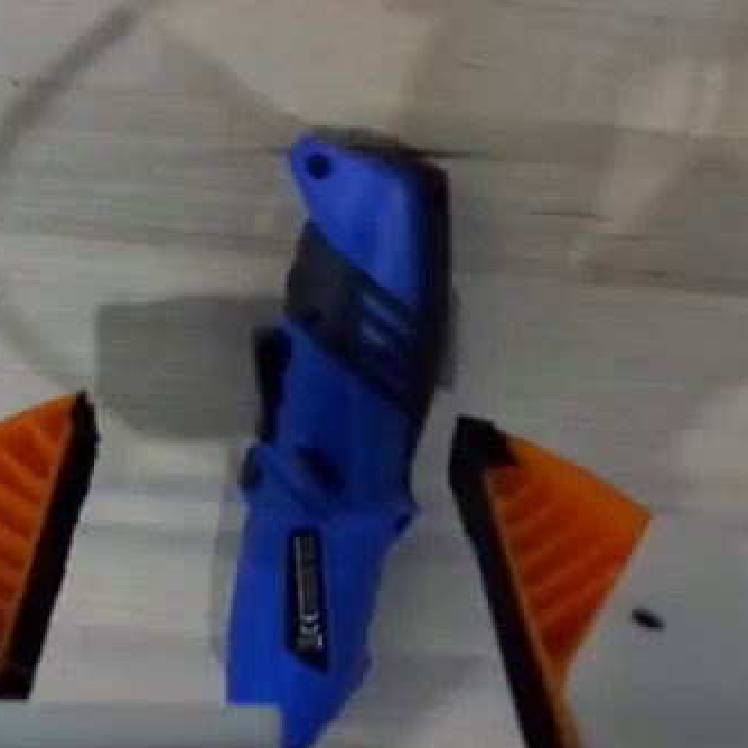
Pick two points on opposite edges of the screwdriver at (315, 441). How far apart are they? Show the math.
Physical size: about 4.6 cm
Endpoints: (258, 432), (412, 458)
Size in pixels = sqrt((412 - 258)^2 + (458 - 432)^2) = 156 px
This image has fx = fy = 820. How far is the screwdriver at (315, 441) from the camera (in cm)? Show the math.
Depth = focal length * physical size / size in pixels = 820 * 4.6 / 156 = 24.2 cm
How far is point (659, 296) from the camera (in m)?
0.253
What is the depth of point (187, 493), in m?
0.284
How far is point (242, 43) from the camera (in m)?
0.231
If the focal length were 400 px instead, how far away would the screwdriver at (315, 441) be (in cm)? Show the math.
Depth = focal length * physical size / size in pixels = 400 * 4.6 / 156 = 11.8 cm
